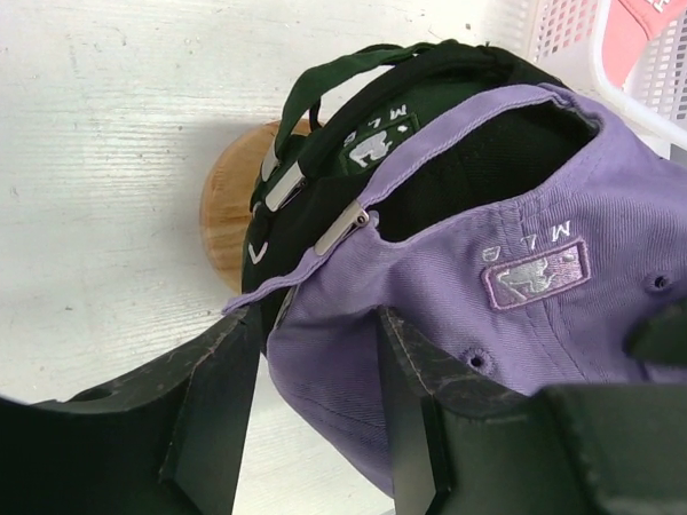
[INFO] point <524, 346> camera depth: 14 cm.
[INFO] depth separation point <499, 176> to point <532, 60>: 32 cm.
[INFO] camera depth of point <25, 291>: 28 cm.
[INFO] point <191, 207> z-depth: 33 cm.
